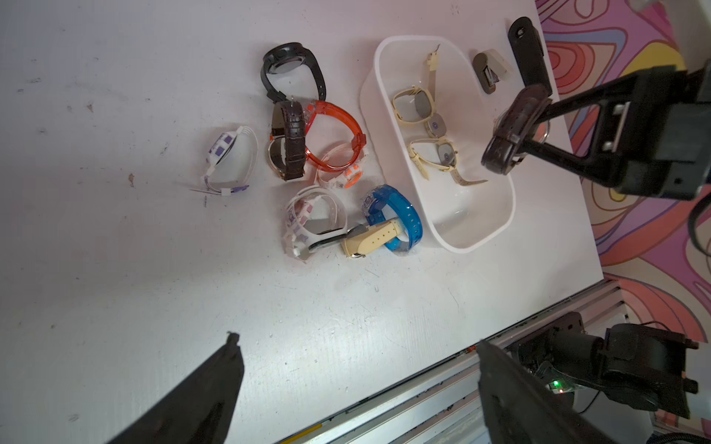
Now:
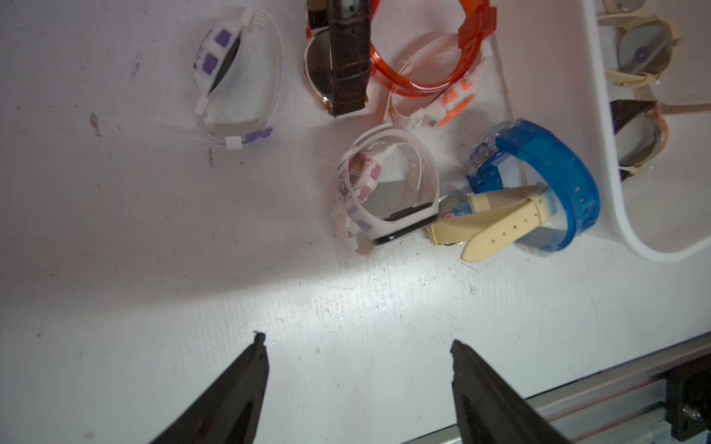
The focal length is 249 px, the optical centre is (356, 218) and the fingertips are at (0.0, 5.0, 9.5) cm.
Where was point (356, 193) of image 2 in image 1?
[299, 220]
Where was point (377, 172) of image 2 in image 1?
[310, 209]
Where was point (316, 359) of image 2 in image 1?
[269, 342]
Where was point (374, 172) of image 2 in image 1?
[309, 208]
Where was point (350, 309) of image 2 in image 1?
[295, 303]
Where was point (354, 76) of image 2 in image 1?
[297, 160]
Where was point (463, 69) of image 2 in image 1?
[354, 159]
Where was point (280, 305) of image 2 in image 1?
[245, 300]
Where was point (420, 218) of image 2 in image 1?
[335, 234]
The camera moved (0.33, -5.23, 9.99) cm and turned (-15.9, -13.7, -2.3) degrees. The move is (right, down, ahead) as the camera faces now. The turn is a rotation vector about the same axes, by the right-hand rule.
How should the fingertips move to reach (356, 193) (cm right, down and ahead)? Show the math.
In image 1: (299, 220)
Lens distortion: small
Without the rotation = (299, 220) rotated by (15.9, 13.7, 2.3) degrees = (360, 149)
Parallax in y = 149 - 193 = -44 px
Pixels from centre = 149 - 218 = -69 px
Depth = (focal length * move down - pixels from centre * move ahead) / parallax = (249 * (-5.23) - (-69) * 9.99) / (-44) = (-1302.27 - (-689.31)) / (-44) = -612.96 / (-44) = 13.9 cm
Right of the camera = (x - centre x) * depth / focal length = (356 - 356) * 13.9 / 249 = 0.0 cm
Down from the camera = (y - centre y) * depth / focal length = (193 - 218) * 13.9 / 249 = -1.4 cm
Offset = (right, down, depth) - fingertips = (0.0, -1.4, 13.9) - (0.0, 5.0, 9.5) = (0.0, -6.4, 4.4) cm
Between the fingers? no
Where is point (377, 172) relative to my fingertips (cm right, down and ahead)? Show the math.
In image 1: (310, 209)
Lens distortion: small
Without the rotation = (310, 209) rotated by (15.9, 13.7, 2.3) degrees = (371, 137)
Parallax in y = 137 - 172 = -35 px
Pixels from centre = 137 - 218 = -81 px
Depth = (focal length * move down - pixels from centre * move ahead) / parallax = (249 * (-5.23) - (-81) * 9.99) / (-35) = (-1302.27 - (-809.19)) / (-35) = -493.08 / (-35) = 14.1 cm
Right of the camera: about 1.2 cm
Down from the camera: about -2.4 cm
Offset = (right, down, depth) - fingertips = (1.2, -2.4, 14.1) - (0.0, 5.0, 9.5) = (1.2, -7.4, 4.6) cm
Between the fingers? no
